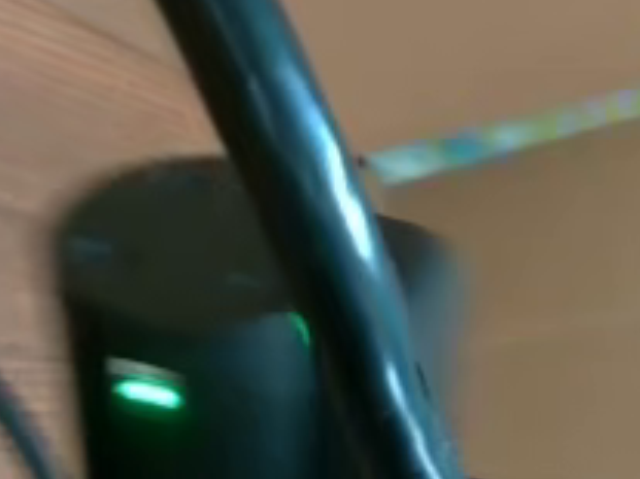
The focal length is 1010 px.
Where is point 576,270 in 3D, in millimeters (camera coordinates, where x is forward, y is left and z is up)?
(1079, -281, -33)

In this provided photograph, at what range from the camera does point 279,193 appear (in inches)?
2.50

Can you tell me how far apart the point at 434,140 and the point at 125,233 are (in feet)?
3.248

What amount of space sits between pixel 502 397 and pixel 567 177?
0.839 ft

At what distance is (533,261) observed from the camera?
1.108 m

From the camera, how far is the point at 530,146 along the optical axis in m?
1.137

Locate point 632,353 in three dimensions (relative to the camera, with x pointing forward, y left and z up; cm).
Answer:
(102.9, -33.1, -12.0)

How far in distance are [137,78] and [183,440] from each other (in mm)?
707

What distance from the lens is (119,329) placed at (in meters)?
0.169

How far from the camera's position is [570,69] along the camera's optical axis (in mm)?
983

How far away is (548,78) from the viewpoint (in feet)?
3.302

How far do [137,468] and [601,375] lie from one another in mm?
924

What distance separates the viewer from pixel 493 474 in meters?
1.082

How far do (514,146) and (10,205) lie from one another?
0.612 meters

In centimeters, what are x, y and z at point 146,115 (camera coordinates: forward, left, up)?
(85.7, 13.3, 9.6)

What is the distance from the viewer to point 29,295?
70.0 centimetres

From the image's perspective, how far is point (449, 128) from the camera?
3.695ft
